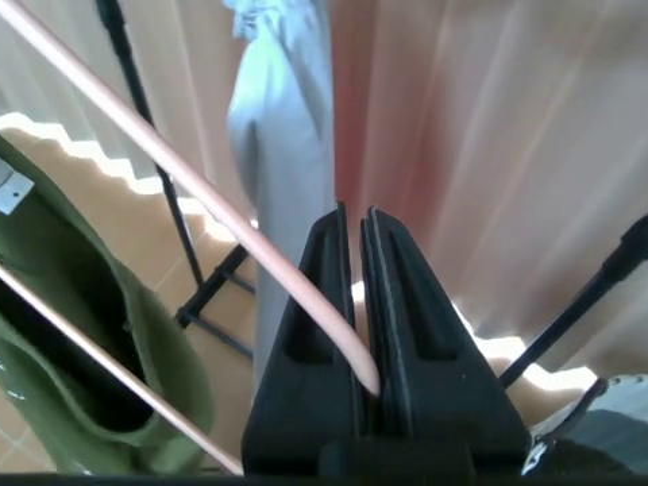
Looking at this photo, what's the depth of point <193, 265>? 118.1 cm
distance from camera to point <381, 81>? 69.9 cm
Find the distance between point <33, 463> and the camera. 99.1 cm
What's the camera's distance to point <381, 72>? 68.5 cm
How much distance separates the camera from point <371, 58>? 66.5 cm
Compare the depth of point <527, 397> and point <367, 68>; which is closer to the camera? point <367, 68>
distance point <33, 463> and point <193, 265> 57.5 cm
